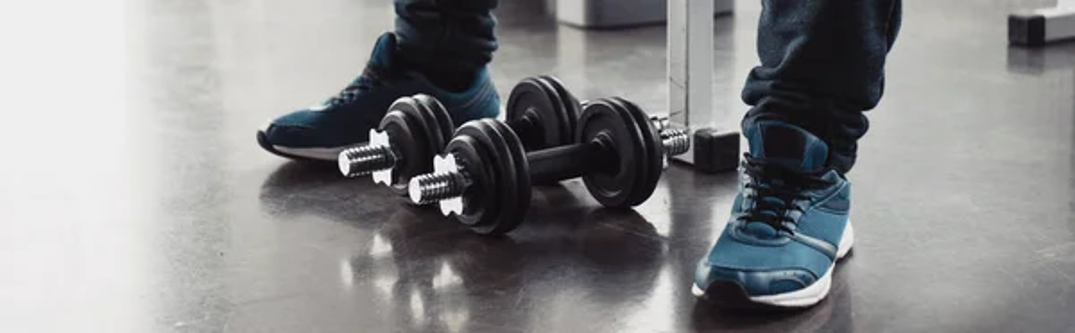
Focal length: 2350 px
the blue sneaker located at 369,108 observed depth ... 3081 millimeters
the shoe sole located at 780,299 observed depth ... 2421 millimeters
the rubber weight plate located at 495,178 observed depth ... 2656 millimeters
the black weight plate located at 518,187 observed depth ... 2647 millimeters
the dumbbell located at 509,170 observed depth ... 2636 millimeters
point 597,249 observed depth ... 2667 millimeters
